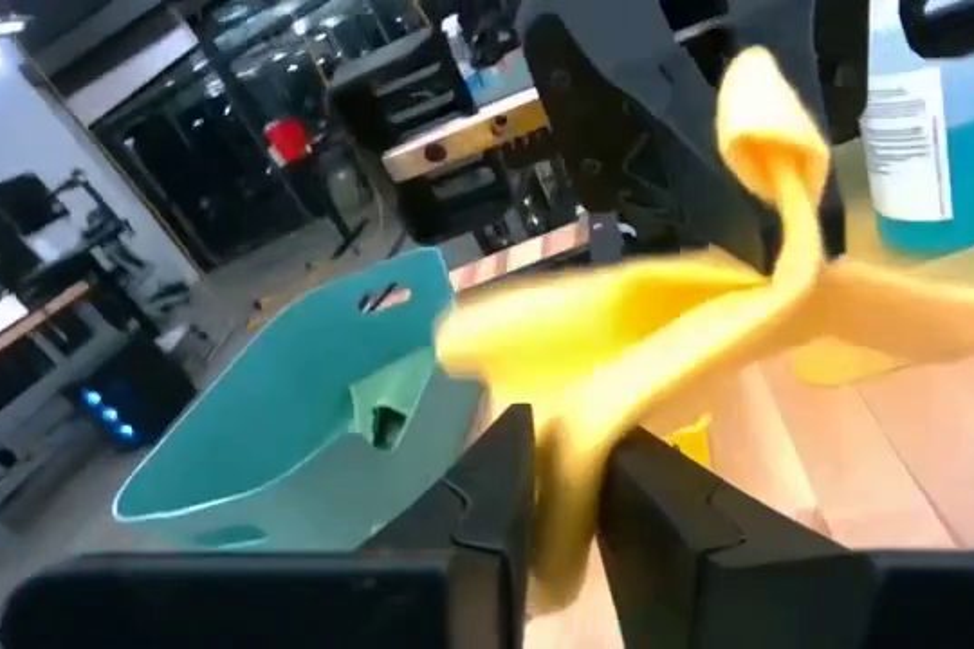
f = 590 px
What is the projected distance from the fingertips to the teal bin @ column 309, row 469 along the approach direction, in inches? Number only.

6.4

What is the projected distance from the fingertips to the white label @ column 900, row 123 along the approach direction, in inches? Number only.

10.8

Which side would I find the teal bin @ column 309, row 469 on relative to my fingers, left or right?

left

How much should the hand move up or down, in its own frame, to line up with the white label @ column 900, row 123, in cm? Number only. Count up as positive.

+5.4

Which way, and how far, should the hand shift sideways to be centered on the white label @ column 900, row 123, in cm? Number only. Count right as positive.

+22.4

